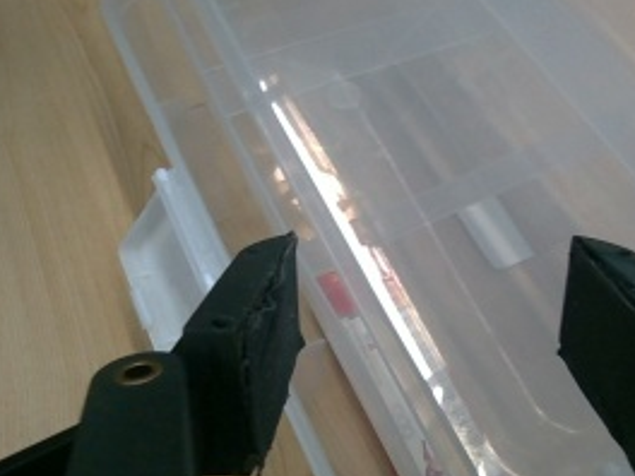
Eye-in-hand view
Ranking point (619,275) and point (470,294) by distance from the camera, which comes out farther?
=> Point (470,294).
camera to point (210,347) distance pls
=> 0.072 meters.
I'm trying to tell which is farther from the camera, point (386,465) or point (109,316).
=> Point (109,316).
Quick check: how far is point (210,347) from point (619,275)?
=> 0.064 meters.
Give me the direct distance from point (282,320) to point (470,294).
=> 0.213 meters.
Which is closer to the camera if you compare point (1,390) and point (282,320)?
=> Point (282,320).
